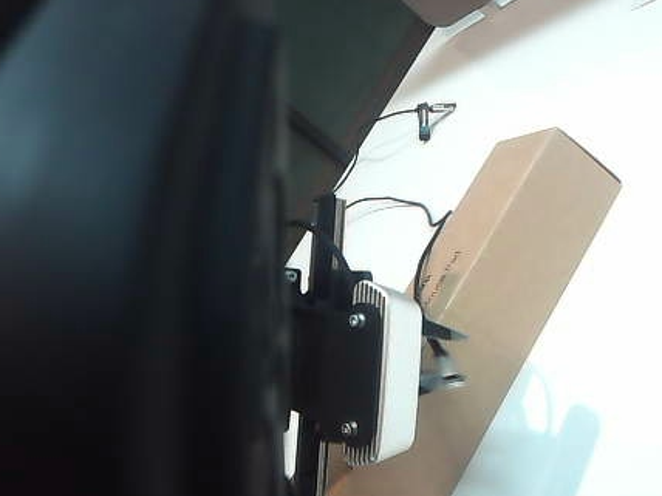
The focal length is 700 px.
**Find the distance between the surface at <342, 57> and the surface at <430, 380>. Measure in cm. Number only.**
299.0

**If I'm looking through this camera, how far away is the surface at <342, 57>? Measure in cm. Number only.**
323.5

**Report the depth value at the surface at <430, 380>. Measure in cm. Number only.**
40.2

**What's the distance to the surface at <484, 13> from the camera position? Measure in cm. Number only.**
98.0

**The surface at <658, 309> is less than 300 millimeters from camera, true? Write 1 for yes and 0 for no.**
0

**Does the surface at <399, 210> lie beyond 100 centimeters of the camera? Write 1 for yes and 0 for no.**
0

